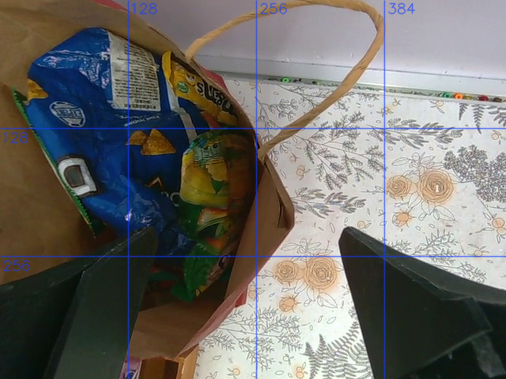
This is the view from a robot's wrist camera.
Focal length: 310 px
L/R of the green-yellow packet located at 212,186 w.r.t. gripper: Left
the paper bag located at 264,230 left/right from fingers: Right: 1cm
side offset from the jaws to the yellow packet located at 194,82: Left: 6cm
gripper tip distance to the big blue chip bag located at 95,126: 21cm
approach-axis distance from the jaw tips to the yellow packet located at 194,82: 22cm
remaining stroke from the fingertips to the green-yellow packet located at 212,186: 8cm
